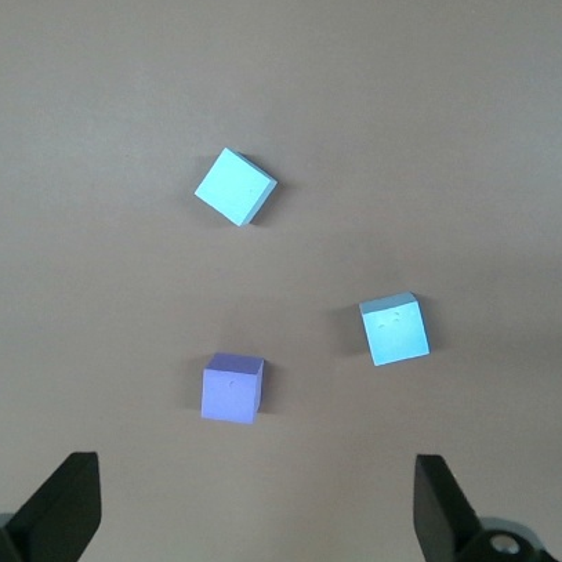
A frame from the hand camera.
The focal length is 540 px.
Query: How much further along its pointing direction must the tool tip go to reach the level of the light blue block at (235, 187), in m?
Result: I'd say 0.411 meters.
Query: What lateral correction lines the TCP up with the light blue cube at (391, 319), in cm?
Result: Something like 11.7 centimeters right.
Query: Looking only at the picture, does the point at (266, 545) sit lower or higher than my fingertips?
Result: In the picture, the point at (266, 545) appears lower than the fingertips.
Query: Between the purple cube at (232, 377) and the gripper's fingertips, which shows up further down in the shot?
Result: The gripper's fingertips are further down in the shot.
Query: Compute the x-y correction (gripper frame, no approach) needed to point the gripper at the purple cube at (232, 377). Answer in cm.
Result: Go 5.5 centimeters left and 8.1 centimeters down.
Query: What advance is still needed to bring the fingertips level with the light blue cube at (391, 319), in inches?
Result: Close to 16.1 inches.
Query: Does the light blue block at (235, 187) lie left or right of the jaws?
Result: My answer: left.
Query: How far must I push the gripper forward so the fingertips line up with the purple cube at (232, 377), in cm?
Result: Looks like 42.9 centimeters.
